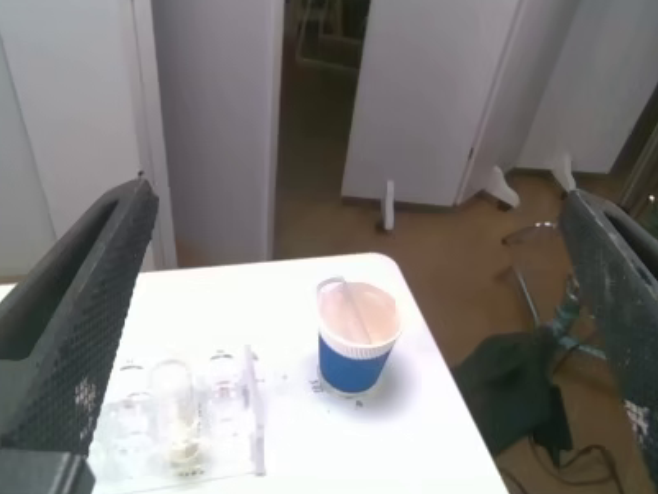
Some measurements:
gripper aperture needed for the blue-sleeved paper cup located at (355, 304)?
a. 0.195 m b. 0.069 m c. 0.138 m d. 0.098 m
b
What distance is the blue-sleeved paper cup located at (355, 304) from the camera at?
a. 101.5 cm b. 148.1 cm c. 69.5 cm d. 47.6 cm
d
